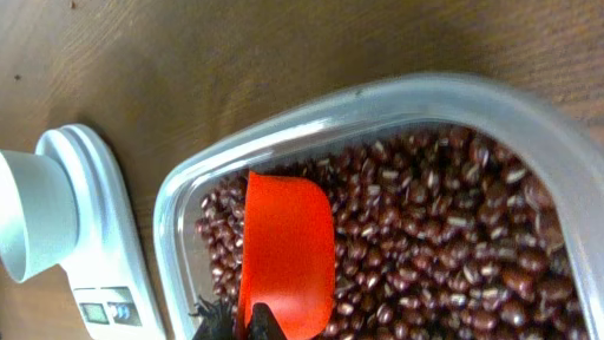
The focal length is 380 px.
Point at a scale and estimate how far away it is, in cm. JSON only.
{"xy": [102, 262], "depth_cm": 35.0}
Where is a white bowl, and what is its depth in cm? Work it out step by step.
Pixel: (28, 187)
Opposite edges: (17, 152), (46, 268)
Size in pixels = sqrt((46 - 17)**2 + (268 - 152)**2) = 120 px
True size ~ 10.0 cm
Distance from the camera = focal length * true size / size in pixels = 380 * 10.0 / 120 = 31.7 cm
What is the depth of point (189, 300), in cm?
18.0
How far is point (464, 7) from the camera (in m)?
0.142
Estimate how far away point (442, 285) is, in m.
0.122
